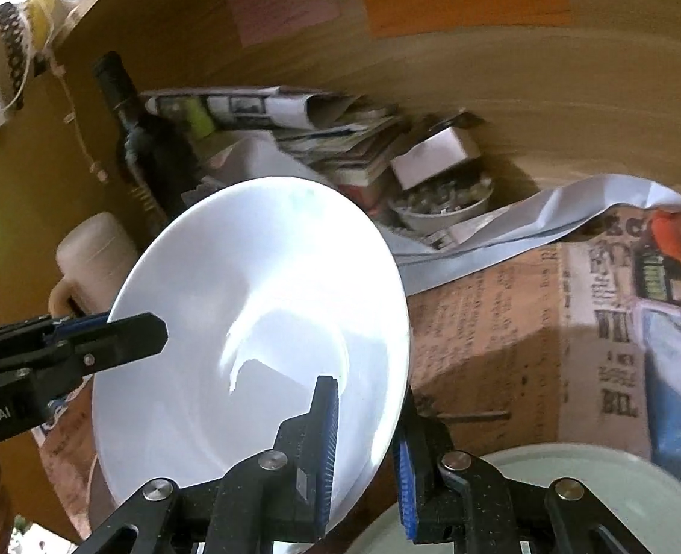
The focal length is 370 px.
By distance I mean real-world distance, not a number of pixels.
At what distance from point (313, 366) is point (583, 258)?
26.1cm

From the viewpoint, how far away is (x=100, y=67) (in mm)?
237

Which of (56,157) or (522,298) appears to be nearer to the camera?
(522,298)

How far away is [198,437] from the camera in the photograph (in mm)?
146

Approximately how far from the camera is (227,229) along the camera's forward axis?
0.529 ft

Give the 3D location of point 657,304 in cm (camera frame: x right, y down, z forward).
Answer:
(24.8, 1.7, 21.3)

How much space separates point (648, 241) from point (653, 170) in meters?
0.077

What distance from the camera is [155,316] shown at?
148 mm

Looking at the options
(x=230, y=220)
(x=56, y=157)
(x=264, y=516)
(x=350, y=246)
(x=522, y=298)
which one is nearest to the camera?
(x=264, y=516)

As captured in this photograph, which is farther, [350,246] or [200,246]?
[200,246]

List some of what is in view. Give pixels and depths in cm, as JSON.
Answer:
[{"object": "pale green plate", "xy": [639, 515], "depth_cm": 10.2}]

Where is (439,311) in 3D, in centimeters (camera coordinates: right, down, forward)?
(7.7, 2.7, 28.3)

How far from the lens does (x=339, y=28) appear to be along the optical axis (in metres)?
0.344

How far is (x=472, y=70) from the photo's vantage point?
31.3cm

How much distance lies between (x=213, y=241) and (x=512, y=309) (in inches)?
8.50

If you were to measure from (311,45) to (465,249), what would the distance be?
289 mm

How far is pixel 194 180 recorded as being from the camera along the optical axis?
0.305 metres

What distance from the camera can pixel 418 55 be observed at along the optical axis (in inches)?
12.99
